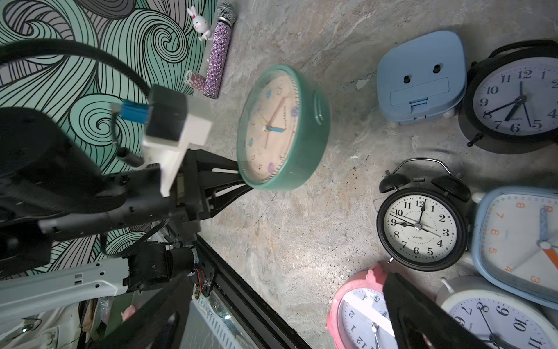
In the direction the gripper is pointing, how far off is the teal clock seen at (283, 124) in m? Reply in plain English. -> 0.142 m along the approach axis.
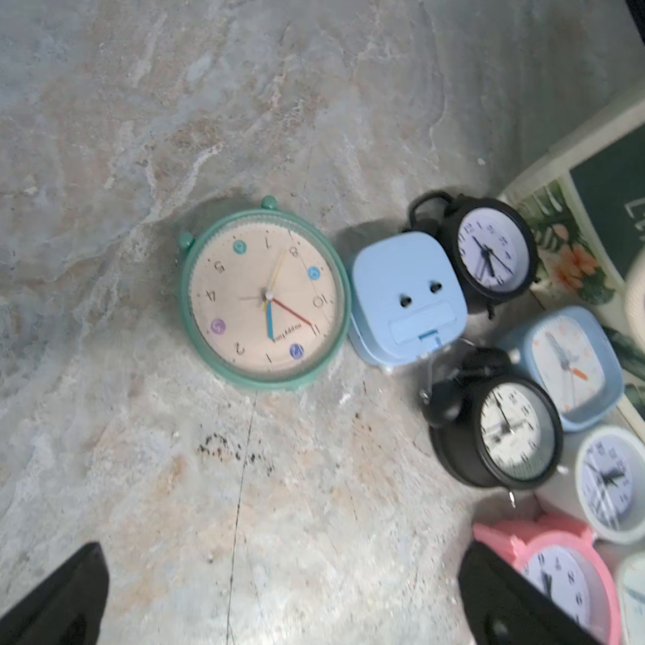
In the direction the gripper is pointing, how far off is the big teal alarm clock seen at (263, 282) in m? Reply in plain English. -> 0.200 m along the approach axis.
